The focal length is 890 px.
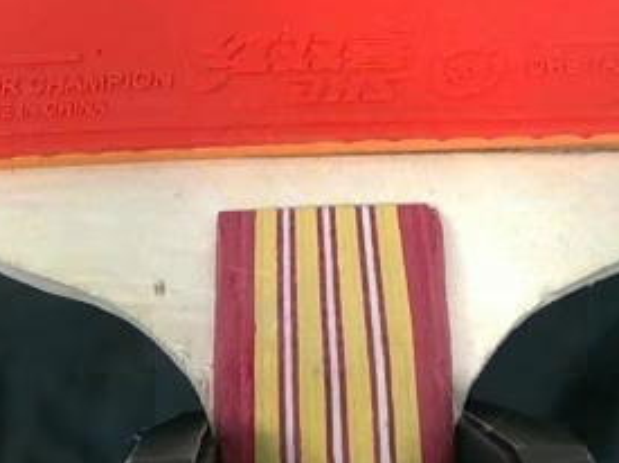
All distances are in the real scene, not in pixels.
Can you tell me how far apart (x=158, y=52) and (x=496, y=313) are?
0.165 feet

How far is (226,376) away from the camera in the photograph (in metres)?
0.090

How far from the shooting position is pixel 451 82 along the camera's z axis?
110mm

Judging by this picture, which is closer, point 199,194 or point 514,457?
point 514,457

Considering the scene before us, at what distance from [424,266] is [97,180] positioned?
4.0 centimetres

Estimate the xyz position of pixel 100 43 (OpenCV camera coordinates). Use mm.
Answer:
(-26, -23, 109)

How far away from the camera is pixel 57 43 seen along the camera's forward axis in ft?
0.357

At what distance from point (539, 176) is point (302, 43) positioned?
0.032m

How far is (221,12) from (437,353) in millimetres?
49

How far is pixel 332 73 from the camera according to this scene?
4.30 inches

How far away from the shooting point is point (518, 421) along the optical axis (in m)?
0.085

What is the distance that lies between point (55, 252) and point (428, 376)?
0.046m

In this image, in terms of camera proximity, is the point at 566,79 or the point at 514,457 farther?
the point at 566,79

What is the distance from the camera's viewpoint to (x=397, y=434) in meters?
0.087

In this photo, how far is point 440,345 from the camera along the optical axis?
0.093m

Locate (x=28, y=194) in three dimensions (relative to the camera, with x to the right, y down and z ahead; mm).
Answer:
(-34, -5, 105)

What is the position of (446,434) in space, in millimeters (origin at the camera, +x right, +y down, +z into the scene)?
(13, 20, 88)

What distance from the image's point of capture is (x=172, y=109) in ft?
0.355

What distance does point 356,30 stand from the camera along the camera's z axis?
11.0cm
